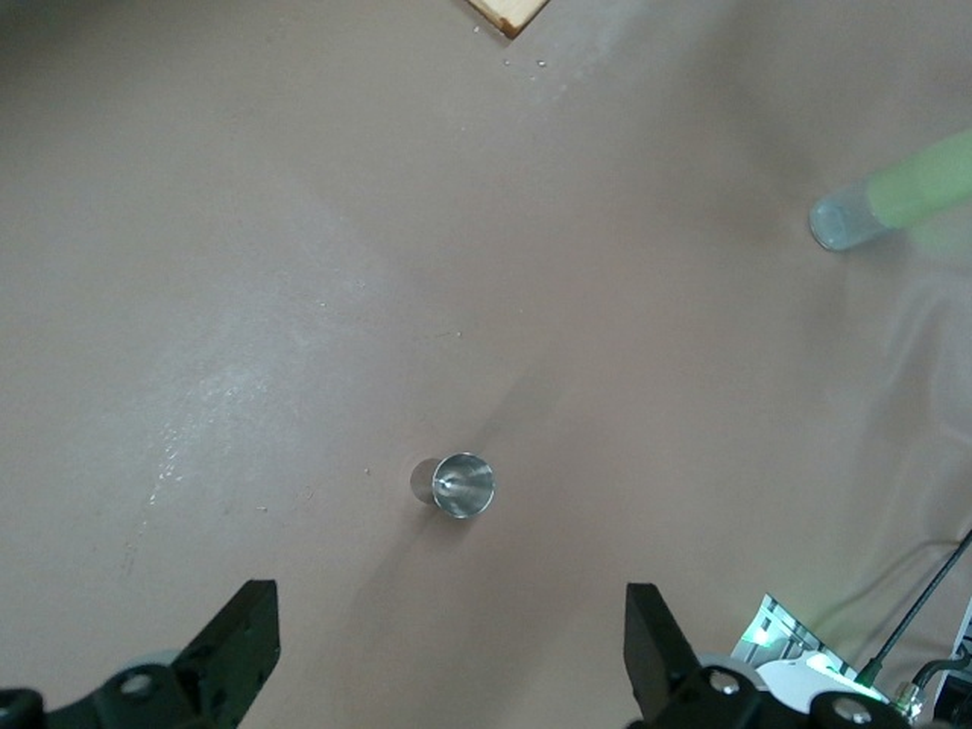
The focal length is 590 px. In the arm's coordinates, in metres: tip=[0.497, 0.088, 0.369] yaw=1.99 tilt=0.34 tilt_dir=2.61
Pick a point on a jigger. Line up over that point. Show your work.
Jigger: at (457, 485)
Spot straight below the gripper: (364, 488)
Error right in the image ~ 0.064 m
Error up in the image ~ 0.008 m
Image right, in the arm's axes = (cos(yaw), sin(yaw)) = (cos(1.99), sin(1.99)) = (-0.407, 0.913)
Image up, in the arm's axes = (-sin(yaw), cos(yaw)) = (-0.913, -0.407)
Move = error right * image right + error up * image up = 0.064 * (-0.407, 0.913) + 0.008 * (-0.913, -0.407) = (-0.033, 0.055) m
Goal = tip + move = (0.497, 0.088) + (-0.033, 0.055) = (0.464, 0.143) m
Length of the move = sqrt((-0.033)**2 + 0.055**2) = 0.064 m
Lined up to begin with (within 0.02 m)? 0.064 >= 0.02, so no
